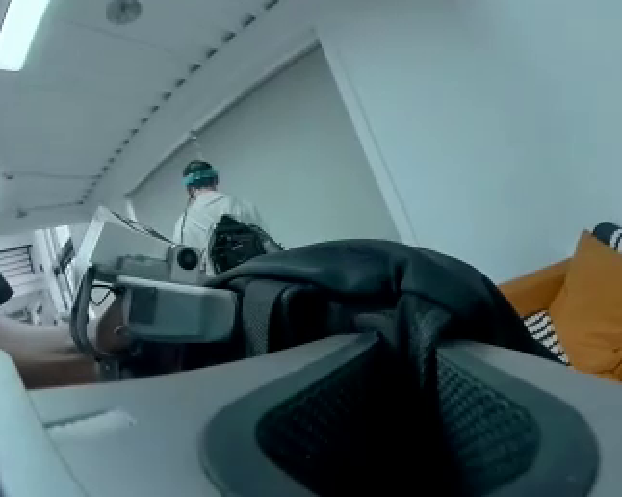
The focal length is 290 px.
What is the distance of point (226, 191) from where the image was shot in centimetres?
285.3

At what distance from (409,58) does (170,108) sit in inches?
93.18

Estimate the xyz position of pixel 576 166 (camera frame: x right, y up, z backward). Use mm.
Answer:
(986, 284, -767)

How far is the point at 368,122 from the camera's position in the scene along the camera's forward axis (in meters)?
1.78

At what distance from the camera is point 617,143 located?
17.92 inches

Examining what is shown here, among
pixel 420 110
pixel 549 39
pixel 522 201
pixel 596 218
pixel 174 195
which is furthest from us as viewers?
pixel 174 195

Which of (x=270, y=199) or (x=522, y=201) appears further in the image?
(x=270, y=199)

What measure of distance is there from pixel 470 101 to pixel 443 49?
387 mm

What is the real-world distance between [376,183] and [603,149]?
156.5 centimetres

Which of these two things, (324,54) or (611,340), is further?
(324,54)

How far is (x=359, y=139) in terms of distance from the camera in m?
2.03

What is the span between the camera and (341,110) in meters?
2.04

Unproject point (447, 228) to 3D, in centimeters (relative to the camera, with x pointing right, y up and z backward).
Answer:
(84.2, 11.0, -168.3)

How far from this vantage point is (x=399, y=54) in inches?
61.03

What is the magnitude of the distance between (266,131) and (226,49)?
2.675 feet

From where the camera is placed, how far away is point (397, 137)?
1.70 metres

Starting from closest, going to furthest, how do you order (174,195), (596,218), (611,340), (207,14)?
1. (611,340)
2. (596,218)
3. (207,14)
4. (174,195)

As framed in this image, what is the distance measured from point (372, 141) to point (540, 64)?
1.18 m

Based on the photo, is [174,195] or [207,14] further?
[174,195]

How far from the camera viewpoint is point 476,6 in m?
1.02

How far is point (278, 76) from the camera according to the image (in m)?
2.27

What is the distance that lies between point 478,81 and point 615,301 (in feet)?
4.77

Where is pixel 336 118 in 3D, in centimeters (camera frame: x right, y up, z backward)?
(15.4, 97.6, -208.3)
